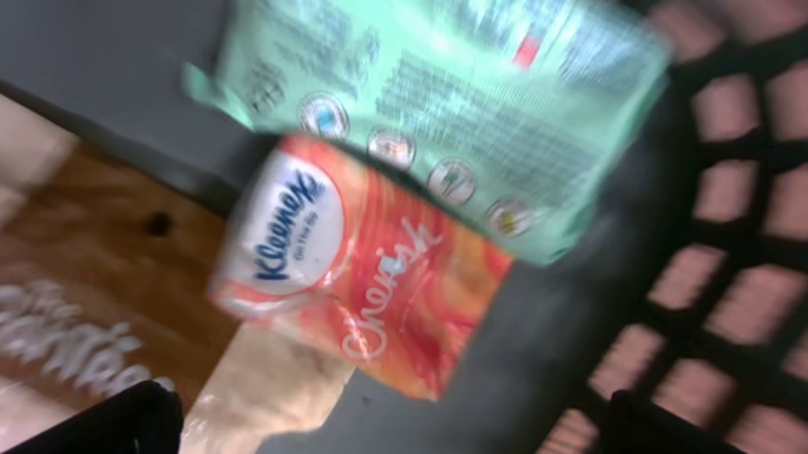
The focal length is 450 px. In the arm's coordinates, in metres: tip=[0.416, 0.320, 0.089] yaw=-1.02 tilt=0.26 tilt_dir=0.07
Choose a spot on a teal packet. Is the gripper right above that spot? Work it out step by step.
Teal packet: pixel (487, 92)
Going straight down, the gripper lands at: (370, 349)
Offset right in the image ≈ 0.030 m
Offset up in the image ≈ 0.067 m
Image right, in the arm's axes = (cos(yaw), sin(yaw)) = (cos(-1.02), sin(-1.02)) = (0.523, -0.852)
Image up, in the arm's axes = (-sin(yaw), cos(yaw)) = (0.852, 0.523)
Move = offset right × image right + offset up × image up = 0.030 × (0.523, -0.852) + 0.067 × (0.852, 0.523) = (0.073, 0.009) m
Target = tip + move = (0.416, 0.320) + (0.073, 0.009) = (0.489, 0.329) m
Length of the move = √(0.073² + 0.009²) = 0.074 m
Lined up (within 0.02 m)? 0.074 ≥ 0.02, so no
